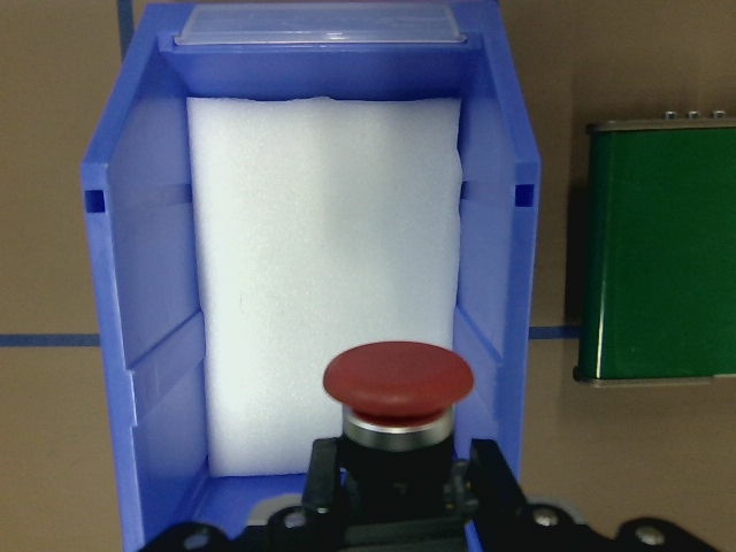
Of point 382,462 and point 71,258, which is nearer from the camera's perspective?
point 382,462

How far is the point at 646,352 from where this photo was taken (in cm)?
32.7

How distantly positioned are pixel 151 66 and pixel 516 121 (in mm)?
191

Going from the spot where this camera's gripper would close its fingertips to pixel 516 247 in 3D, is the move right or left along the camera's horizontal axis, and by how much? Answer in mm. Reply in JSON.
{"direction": "right", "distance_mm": 54}

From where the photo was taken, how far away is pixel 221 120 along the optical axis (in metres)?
0.331

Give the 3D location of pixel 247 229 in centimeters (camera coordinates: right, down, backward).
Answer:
(-7.9, -3.2, -34.4)

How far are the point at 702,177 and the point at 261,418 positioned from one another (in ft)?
1.032

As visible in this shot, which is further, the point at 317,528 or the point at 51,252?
the point at 51,252

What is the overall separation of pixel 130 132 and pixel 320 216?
12.4cm

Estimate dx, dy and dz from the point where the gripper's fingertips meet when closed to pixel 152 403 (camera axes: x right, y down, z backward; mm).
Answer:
(-126, 7, -117)

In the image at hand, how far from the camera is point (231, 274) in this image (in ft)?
1.148

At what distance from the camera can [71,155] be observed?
36.3cm

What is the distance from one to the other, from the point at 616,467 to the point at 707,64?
303 mm

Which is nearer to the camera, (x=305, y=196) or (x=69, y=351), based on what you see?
(x=305, y=196)

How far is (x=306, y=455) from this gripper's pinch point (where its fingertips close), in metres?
0.232

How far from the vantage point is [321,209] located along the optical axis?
0.343m

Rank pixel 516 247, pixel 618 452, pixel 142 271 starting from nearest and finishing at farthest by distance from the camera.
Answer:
pixel 516 247
pixel 142 271
pixel 618 452

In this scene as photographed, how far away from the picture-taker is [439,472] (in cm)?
13.4

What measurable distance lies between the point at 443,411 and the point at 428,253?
0.737 ft

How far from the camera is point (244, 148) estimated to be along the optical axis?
0.334 metres

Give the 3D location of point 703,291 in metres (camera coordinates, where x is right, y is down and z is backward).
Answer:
(0.200, 0.008, -0.320)

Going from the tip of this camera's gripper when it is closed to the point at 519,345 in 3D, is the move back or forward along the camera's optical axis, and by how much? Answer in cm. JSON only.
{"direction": "forward", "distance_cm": 9.3}

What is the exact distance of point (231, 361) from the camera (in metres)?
0.362

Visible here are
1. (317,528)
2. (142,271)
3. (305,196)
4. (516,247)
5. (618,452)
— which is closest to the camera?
(317,528)

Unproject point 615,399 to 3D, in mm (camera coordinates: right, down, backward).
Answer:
(188, 93, -409)

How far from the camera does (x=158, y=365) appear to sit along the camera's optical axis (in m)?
0.283

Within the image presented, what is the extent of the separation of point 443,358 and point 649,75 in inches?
12.71
